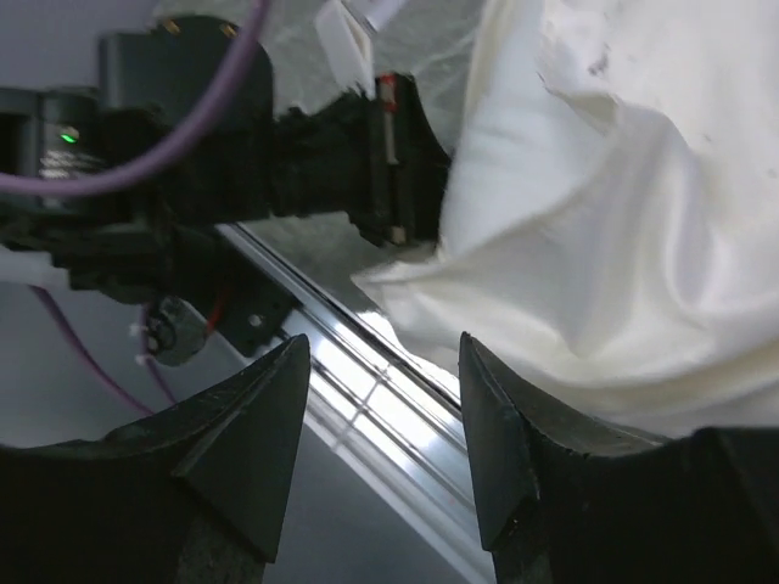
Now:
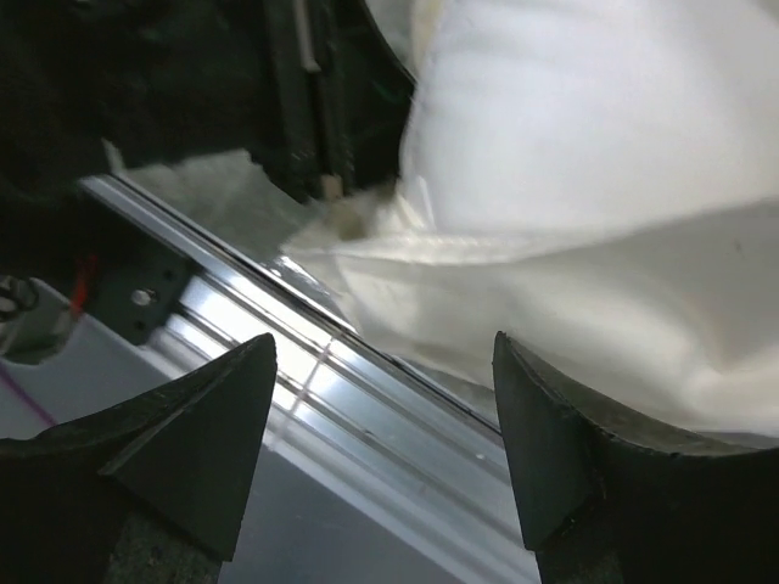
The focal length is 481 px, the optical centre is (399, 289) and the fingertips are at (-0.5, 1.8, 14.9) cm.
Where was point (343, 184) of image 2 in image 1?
[407, 234]
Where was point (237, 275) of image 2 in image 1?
[326, 312]
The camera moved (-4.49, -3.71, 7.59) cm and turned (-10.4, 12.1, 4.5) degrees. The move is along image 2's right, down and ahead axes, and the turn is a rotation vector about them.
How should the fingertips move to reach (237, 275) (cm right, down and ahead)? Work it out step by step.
In image 1: (326, 312)
Lens distortion: small
With the camera's turn undone = (326, 312) rotated by (10.4, -12.1, -4.5) degrees = (215, 233)
Disparity in y = 233 - 275 = -42 px
Pixels from centre = 233 - 289 = -56 px
Depth = (focal length · move down - pixels from centre · move ahead) / disparity = (481 · (-3.71) - (-56) · 7.59) / (-42) = (-1784.51 - (-425.04)) / (-42) = -1359.47 / (-42) = 32.4 cm
Right of the camera = (x - centre x) · depth / focal length = (237 - 399) · 32.4 / 481 = -10.9 cm
Down from the camera = (y - centre y) · depth / focal length = (275 - 289) · 32.4 / 481 = -0.9 cm
From the fingertips = (right, down, depth) - fingertips = (-10.9, -0.9, 32.4) - (-0.5, 1.8, 14.9) = (-10.4, -2.7, 17.5) cm
Is that point where the fingertips would close? no
